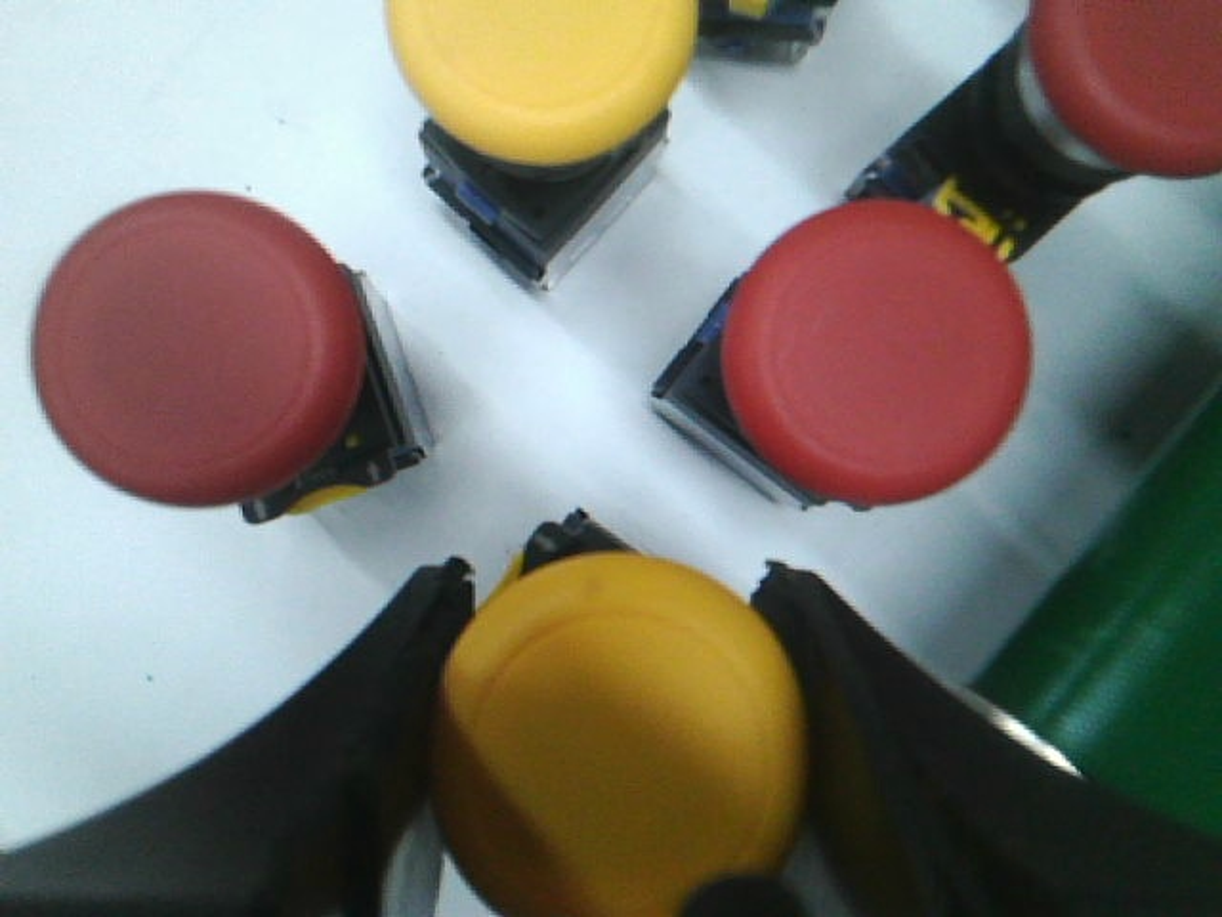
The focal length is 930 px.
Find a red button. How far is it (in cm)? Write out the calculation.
Pixel: (201, 329)
Endpoints: (35, 348), (363, 348)
Apparent size = 363 - 35 = 328 px
Actual size ≈ 3.8 cm
Distance = focal length · actual size / apparent size = 930 · 3.8 / 328 = 10.8 cm
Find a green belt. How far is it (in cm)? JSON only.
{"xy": [1114, 667], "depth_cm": 11.9}
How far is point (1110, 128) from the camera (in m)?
0.12
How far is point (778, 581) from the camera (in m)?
0.12
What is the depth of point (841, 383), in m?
0.11
